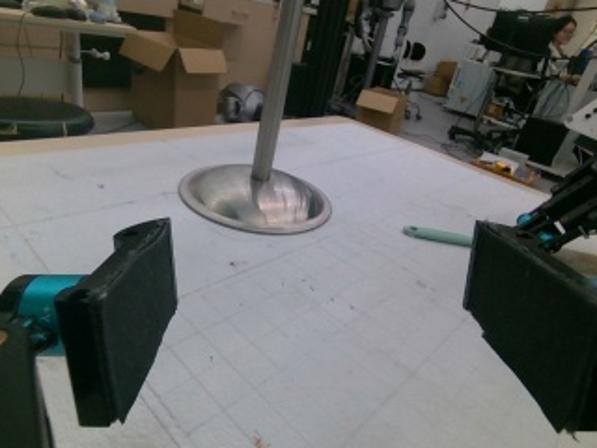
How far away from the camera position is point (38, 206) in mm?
310

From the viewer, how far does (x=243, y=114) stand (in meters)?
2.64

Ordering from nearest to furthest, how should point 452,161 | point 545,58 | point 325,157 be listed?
point 325,157, point 452,161, point 545,58

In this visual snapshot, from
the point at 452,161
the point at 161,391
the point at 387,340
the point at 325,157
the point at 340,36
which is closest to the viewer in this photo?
the point at 161,391

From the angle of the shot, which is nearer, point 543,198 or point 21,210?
point 21,210

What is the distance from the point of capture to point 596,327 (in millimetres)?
64

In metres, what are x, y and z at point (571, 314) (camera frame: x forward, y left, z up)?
(0.069, -0.045, -0.015)

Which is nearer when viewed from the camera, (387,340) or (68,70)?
(387,340)

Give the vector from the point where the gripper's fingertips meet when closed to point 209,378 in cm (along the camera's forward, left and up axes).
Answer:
(9.0, 5.0, -7.1)

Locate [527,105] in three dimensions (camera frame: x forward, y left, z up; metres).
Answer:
(3.528, -1.953, 1.015)

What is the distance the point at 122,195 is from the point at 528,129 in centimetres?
356.3

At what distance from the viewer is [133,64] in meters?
2.44

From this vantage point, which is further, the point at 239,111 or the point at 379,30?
the point at 379,30

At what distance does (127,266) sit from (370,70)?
12.724 feet

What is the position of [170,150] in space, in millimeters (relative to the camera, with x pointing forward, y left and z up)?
(467, 150, 86)

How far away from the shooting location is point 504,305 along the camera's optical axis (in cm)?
8.8

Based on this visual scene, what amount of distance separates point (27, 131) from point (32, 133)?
0.01 meters

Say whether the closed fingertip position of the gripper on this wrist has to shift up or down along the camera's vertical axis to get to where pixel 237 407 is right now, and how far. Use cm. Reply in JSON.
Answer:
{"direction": "down", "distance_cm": 8.1}

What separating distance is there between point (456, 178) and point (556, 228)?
20.4cm

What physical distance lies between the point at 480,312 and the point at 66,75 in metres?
2.21

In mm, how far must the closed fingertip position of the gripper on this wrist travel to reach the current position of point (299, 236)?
237

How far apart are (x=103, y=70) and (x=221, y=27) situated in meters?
0.77

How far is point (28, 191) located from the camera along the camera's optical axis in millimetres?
325

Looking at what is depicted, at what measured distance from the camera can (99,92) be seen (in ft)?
8.07

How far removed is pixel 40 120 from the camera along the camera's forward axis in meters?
1.04

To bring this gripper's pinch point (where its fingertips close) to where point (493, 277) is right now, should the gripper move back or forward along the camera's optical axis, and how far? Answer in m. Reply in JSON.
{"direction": "back", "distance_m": 0.021}

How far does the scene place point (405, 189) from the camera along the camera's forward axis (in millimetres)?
502
